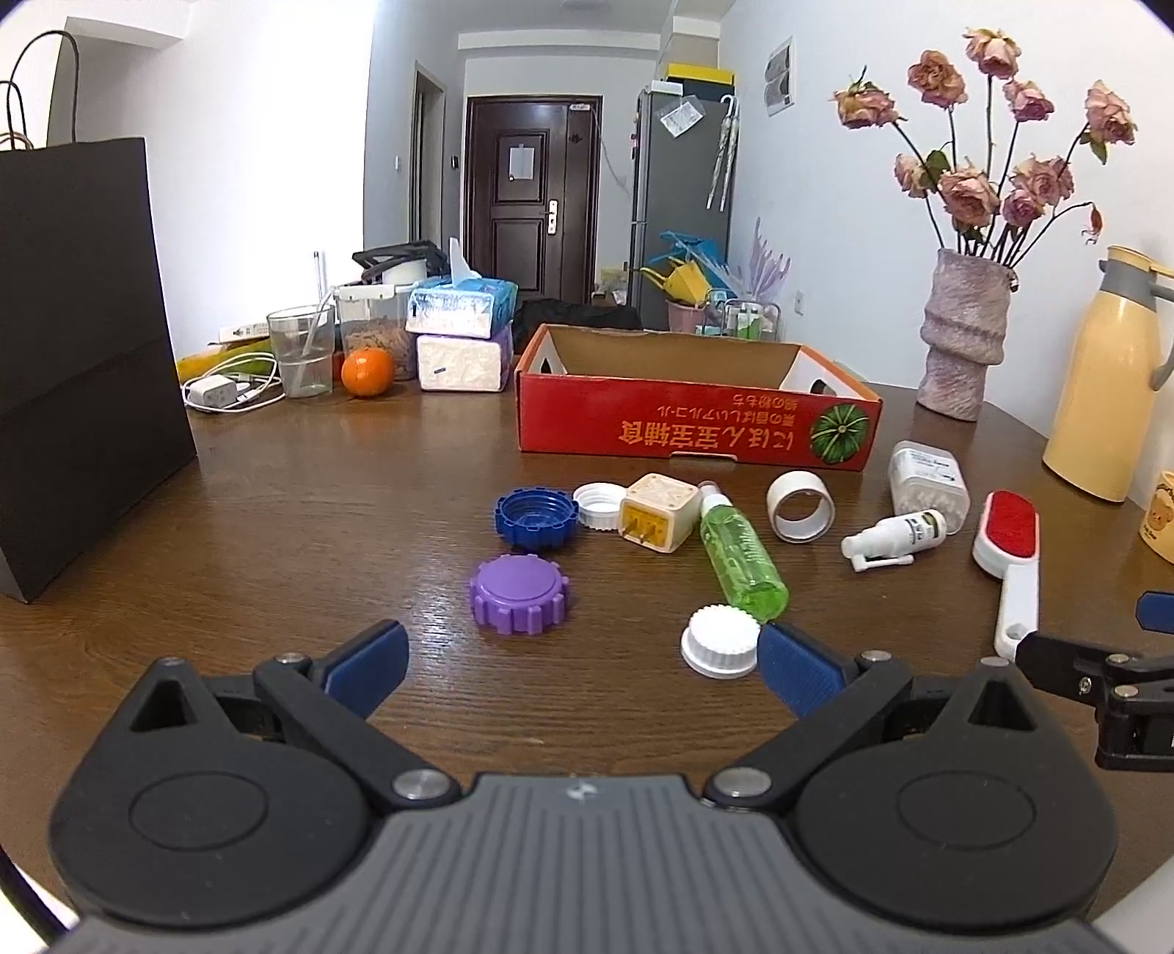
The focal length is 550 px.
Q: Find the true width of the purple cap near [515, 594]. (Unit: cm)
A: 5.1 centimeters
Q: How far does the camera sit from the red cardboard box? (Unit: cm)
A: 43.9 centimeters
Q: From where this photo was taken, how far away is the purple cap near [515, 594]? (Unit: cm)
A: 27.4 centimeters
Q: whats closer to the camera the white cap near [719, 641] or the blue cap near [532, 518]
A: The white cap
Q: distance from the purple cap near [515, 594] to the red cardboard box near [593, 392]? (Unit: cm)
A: 21.5 centimeters
